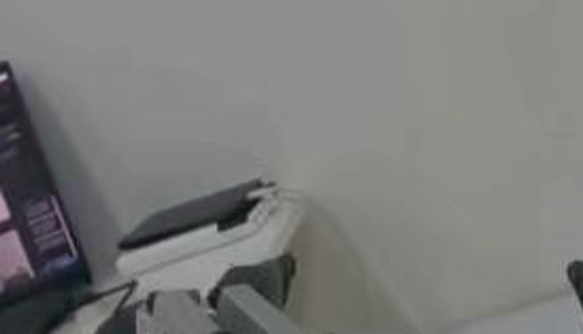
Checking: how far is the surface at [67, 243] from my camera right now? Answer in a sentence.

Along the camera's viewing axis, the surface at [67, 243] is 811 mm out.

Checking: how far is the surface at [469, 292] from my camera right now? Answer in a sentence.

Along the camera's viewing axis, the surface at [469, 292] is 733 mm out.

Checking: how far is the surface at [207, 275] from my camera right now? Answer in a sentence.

Along the camera's viewing axis, the surface at [207, 275] is 657 mm out.

